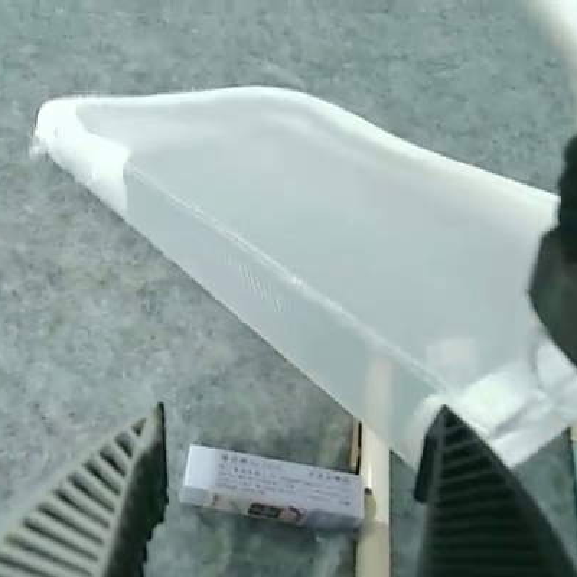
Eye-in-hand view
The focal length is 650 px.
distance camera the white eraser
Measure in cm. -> 20.4 centimeters
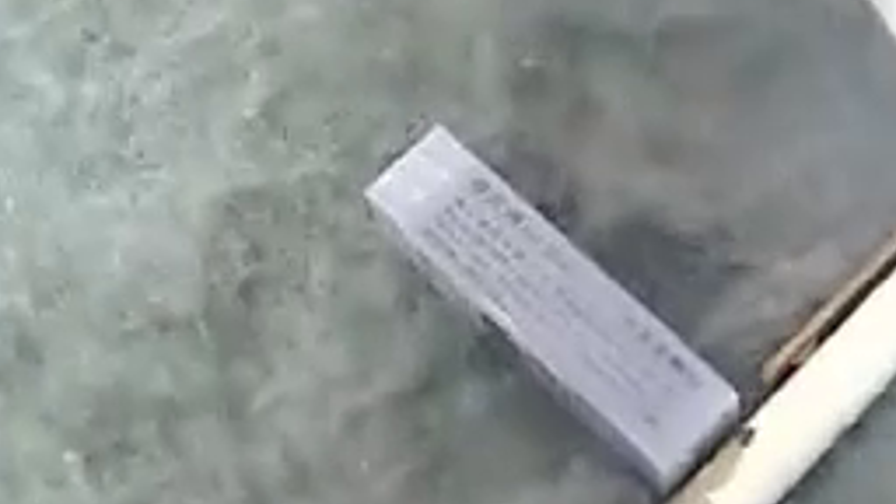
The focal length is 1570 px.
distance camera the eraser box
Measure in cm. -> 21.6 centimeters
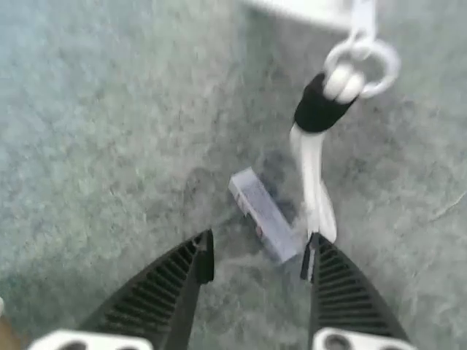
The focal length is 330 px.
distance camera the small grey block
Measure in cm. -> 19.2 centimeters
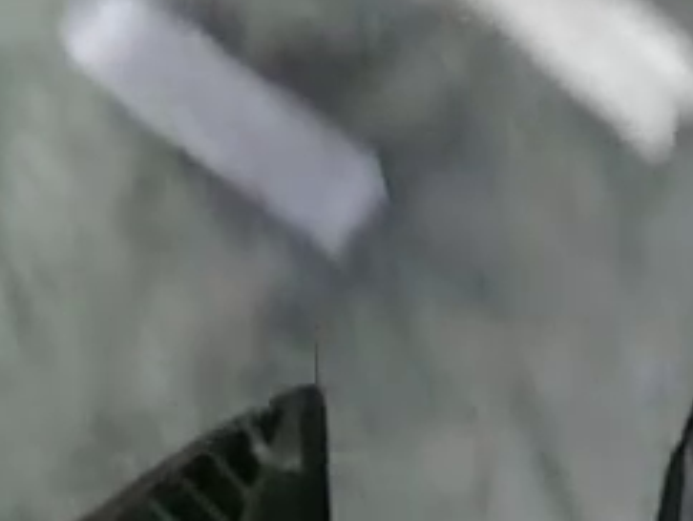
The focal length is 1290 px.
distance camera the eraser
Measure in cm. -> 22.0 centimeters
